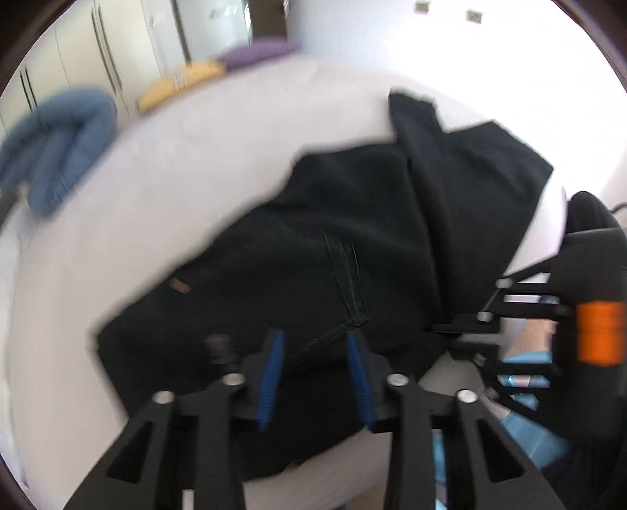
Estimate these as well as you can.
In terms of distance to the camera, between the surface at (x=319, y=206) and the surface at (x=410, y=285) the larger belongs to the surface at (x=319, y=206).
In terms of distance to the camera, between the surface at (x=191, y=139) and the surface at (x=493, y=134) the larger belongs to the surface at (x=191, y=139).
In terms of distance to the camera, between the surface at (x=258, y=396) and the surface at (x=130, y=167) the larger belongs to the surface at (x=130, y=167).
The surface at (x=322, y=332) sits 16.7cm from the camera.
